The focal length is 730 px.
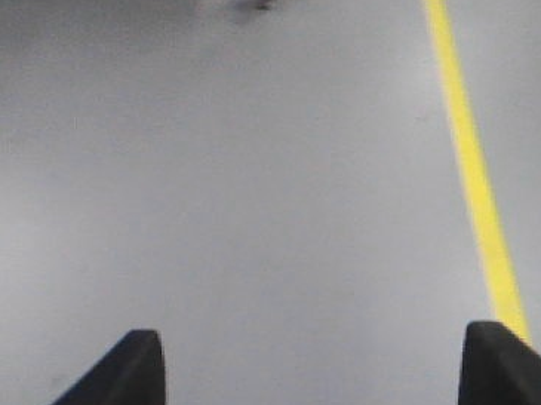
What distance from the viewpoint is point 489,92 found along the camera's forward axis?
5.799 ft

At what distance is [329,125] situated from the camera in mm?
1531

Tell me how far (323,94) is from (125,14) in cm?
55.4

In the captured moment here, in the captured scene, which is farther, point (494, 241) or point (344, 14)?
point (344, 14)

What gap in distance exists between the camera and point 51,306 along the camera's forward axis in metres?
1.411

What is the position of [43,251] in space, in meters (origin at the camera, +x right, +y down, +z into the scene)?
(-0.455, 0.098, 1.499)

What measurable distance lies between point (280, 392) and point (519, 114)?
2.835 feet

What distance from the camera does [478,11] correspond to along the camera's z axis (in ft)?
7.661

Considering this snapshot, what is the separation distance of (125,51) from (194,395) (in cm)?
88.4

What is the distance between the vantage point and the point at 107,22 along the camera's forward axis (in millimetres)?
1775

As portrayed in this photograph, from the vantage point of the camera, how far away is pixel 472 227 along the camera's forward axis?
1.562 m

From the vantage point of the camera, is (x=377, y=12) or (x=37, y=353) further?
(x=377, y=12)

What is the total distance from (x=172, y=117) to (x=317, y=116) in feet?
1.007

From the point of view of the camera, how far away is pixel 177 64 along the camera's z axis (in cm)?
167.0

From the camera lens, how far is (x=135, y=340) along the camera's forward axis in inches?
4.50

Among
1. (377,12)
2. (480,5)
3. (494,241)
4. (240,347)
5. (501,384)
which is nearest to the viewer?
(501,384)

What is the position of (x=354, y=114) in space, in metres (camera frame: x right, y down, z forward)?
(0.184, -0.191, 1.578)

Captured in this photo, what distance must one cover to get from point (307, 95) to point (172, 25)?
41.2 centimetres

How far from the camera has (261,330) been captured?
1139 millimetres

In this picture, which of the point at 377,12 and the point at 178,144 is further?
the point at 377,12

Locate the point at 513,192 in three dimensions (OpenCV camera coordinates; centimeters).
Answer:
(54.3, -2.3, 160.3)

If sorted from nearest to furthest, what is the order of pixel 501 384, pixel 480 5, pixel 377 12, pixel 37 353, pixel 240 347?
pixel 501 384 < pixel 240 347 < pixel 37 353 < pixel 377 12 < pixel 480 5

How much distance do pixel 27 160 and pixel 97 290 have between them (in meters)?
0.483
